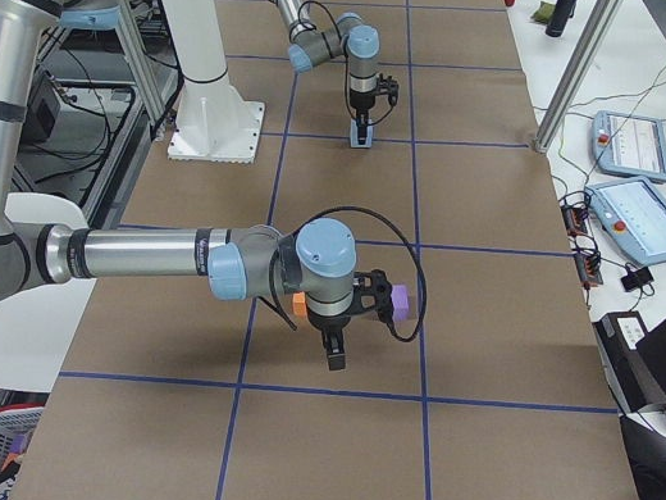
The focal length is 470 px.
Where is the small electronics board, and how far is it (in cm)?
(585, 251), 130.0 cm
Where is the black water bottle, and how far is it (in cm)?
(565, 8), 191.2 cm
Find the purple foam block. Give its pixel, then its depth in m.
(401, 312), 1.081 m
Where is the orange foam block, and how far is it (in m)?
(300, 310), 1.099 m
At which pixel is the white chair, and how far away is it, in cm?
(21, 342), 149.1 cm
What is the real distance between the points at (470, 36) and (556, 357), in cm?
129.8
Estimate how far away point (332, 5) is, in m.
1.934
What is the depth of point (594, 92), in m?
1.775
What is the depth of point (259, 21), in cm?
186.1
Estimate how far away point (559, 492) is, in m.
0.901
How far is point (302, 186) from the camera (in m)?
1.351
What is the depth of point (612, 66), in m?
1.870
